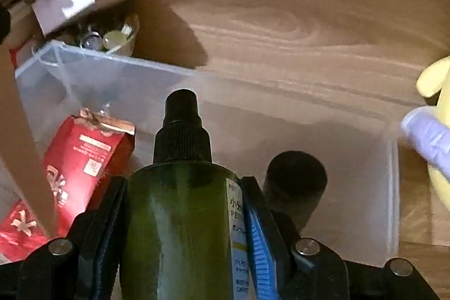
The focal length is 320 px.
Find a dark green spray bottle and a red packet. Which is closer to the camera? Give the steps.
Dark green spray bottle: pixel (184, 270), depth ≈ 7.6 cm
Red packet: pixel (91, 148), depth ≈ 22.4 cm
Compare the depths: 7.6 < 22.4
Answer: dark green spray bottle
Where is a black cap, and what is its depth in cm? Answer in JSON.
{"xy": [181, 138], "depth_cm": 11.4}
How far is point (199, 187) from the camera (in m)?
0.093
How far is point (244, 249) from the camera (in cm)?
8.8
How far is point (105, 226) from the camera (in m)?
0.086
